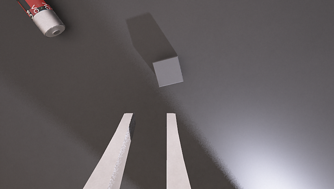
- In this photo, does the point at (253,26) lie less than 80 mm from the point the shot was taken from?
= no
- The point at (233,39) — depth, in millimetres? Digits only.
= 167
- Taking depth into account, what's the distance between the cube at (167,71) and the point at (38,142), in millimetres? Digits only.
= 195
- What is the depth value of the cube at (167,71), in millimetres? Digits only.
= 155
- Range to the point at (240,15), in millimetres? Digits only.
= 161
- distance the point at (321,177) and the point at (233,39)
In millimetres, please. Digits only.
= 201
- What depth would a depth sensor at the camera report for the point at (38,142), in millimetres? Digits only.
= 215
